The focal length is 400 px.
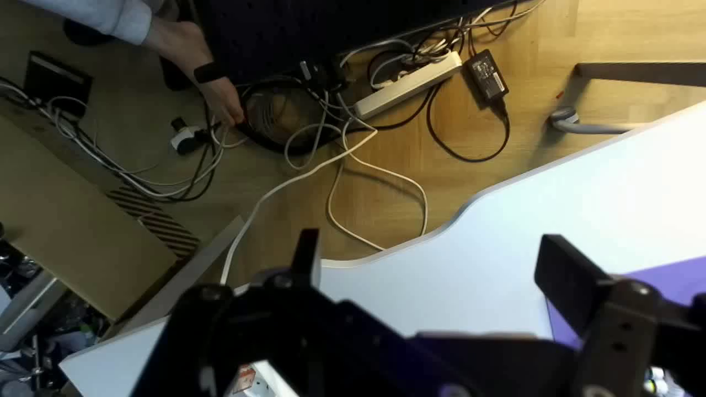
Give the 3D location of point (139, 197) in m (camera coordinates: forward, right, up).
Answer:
(1.312, -0.698, 0.012)

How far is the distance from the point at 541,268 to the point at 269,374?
54.6 cm

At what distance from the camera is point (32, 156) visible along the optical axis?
1.08 meters

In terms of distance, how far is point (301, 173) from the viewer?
1263mm

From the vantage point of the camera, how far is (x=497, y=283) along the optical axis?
55.5cm

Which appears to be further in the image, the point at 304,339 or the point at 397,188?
the point at 397,188

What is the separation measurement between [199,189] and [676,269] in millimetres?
1217

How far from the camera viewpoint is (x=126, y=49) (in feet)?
3.96

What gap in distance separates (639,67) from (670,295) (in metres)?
0.51

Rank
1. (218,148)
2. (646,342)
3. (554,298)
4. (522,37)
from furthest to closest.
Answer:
(218,148)
(522,37)
(554,298)
(646,342)

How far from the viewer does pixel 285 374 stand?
0.11 meters

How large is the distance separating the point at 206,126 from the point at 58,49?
49.3cm

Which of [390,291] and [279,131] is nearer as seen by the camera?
[390,291]

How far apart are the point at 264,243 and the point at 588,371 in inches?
52.26

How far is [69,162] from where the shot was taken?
4.274 ft

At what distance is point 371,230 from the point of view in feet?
4.27

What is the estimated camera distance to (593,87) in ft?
3.69

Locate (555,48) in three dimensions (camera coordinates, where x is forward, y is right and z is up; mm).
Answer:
(1110, 550, 418)

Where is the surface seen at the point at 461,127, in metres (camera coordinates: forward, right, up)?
(1.188, 0.313, 0.216)

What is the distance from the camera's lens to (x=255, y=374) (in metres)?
0.60

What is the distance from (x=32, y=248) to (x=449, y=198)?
106.6 cm

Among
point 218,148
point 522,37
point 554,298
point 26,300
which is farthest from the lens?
point 218,148

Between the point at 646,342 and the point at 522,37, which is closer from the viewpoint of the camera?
the point at 646,342
